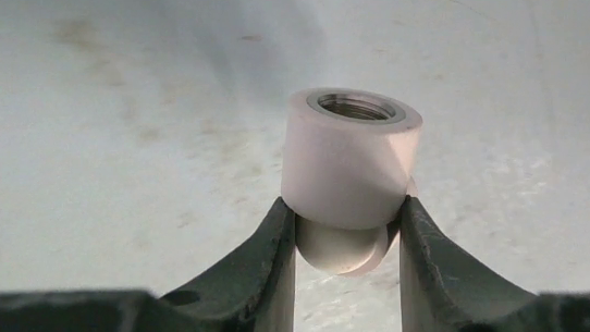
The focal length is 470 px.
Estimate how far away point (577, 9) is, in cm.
22.5
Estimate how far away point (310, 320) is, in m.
0.06
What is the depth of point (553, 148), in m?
0.25
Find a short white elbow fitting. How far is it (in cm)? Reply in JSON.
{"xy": [354, 127], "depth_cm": 11.0}
